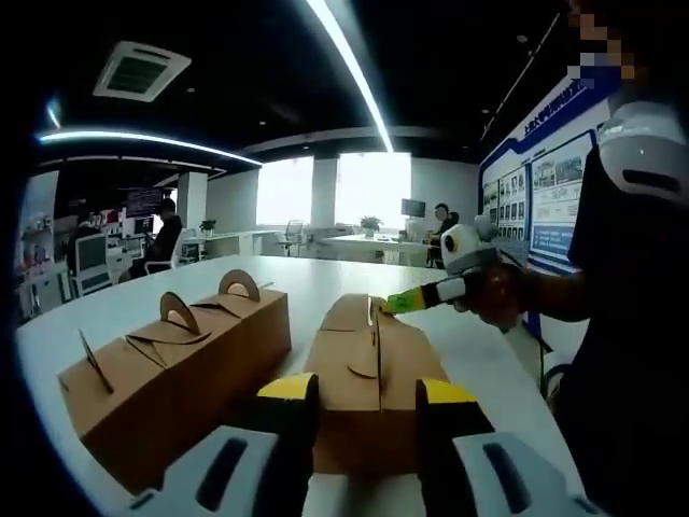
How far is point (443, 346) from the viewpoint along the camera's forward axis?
1.088 ft

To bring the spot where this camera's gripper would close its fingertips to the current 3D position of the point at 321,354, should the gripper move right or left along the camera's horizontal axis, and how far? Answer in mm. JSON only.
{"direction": "left", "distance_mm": 26}

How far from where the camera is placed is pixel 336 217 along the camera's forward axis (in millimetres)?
4845

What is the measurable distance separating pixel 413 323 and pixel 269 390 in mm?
355

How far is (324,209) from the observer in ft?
15.870

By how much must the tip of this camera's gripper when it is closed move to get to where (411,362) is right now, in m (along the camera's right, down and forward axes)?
(0.036, 0.007, 0.021)

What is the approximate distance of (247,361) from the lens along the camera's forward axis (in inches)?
7.96

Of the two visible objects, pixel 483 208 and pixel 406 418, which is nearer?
pixel 406 418

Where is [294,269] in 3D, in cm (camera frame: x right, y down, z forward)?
(-25.0, -3.0, 81.9)

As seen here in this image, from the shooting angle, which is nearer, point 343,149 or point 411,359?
point 411,359

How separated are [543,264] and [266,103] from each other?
404.4 centimetres

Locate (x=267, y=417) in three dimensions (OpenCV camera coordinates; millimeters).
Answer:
(-36, 53, 69)

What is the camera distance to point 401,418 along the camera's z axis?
0.101m

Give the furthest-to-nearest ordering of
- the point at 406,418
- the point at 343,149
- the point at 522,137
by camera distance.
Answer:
1. the point at 343,149
2. the point at 522,137
3. the point at 406,418

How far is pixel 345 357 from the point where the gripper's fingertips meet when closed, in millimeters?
24

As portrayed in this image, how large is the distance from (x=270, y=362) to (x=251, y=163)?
6006mm

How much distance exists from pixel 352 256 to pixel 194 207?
15.773ft

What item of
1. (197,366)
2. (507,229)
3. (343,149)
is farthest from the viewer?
(343,149)

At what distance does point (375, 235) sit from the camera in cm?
335.5

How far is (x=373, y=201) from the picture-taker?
4.676 meters

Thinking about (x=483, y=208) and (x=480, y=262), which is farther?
(x=483, y=208)

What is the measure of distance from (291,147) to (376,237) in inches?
120.51

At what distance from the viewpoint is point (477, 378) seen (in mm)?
245

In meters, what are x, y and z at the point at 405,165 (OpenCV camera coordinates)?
(0.935, -2.430, 4.438)

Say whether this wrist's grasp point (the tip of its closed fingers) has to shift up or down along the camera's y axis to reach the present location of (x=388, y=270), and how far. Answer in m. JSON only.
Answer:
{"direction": "up", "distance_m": 0.077}

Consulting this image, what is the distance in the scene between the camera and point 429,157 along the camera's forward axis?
4317 millimetres

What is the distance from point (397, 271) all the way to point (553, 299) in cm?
64.4
